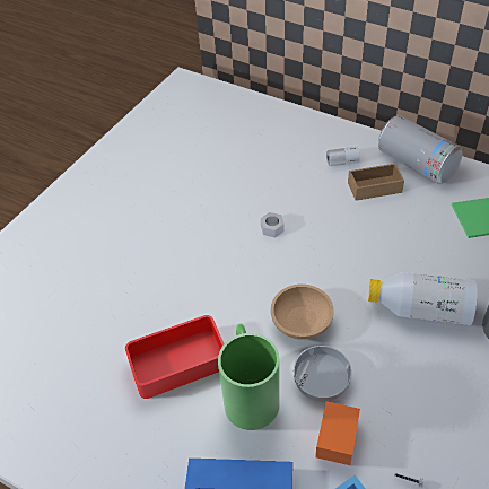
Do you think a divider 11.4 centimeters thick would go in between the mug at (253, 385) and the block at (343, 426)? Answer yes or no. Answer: no
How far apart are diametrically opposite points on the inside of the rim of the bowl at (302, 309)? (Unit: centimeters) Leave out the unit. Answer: 7.4
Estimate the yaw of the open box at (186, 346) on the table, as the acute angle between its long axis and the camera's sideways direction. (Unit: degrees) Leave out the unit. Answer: 21
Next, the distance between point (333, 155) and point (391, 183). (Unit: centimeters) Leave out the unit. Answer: 10.8
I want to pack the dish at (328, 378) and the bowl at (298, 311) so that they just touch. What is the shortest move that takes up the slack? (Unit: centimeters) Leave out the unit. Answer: 1.2
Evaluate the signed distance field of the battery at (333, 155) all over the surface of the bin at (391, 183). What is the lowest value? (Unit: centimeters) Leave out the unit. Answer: 3.5
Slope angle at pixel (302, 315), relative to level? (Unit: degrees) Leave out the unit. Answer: 0
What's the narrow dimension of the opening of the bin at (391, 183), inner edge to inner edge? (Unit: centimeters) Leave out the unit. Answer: 3.6
